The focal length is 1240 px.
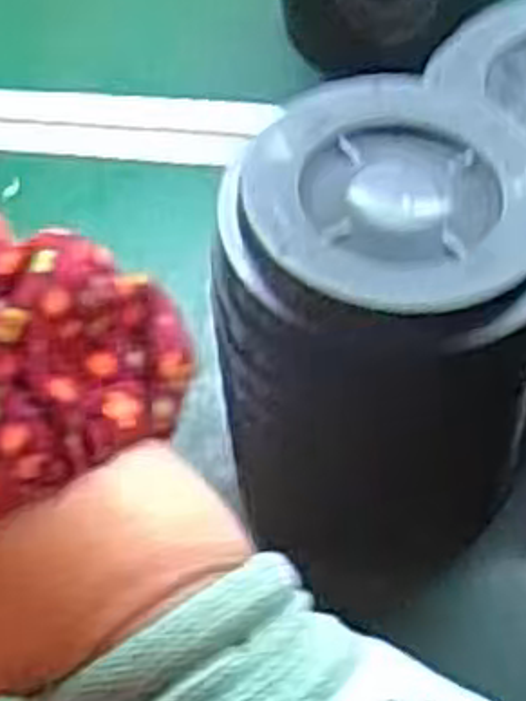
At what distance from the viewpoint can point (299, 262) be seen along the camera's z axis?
40.0 cm

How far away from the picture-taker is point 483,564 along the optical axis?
520 mm

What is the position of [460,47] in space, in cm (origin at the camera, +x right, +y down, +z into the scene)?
(8.4, -13.0, 52.9)

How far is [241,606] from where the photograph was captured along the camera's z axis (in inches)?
10.02

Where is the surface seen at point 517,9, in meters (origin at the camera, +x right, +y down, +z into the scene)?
(0.110, -0.148, 0.533)

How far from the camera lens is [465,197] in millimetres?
434

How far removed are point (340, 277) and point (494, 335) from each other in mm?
53

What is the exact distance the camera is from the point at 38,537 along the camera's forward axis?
0.249 meters

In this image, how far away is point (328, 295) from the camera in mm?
399

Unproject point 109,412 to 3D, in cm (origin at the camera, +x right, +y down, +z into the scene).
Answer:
(-3.2, 1.3, 26.4)

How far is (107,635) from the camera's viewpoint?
25.0cm

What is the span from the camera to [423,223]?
425 millimetres

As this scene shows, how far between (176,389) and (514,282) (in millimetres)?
156

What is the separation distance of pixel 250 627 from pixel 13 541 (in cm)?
5.0

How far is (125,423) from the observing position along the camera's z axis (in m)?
0.266

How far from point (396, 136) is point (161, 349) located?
0.198 metres

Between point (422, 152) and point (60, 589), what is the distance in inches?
9.67
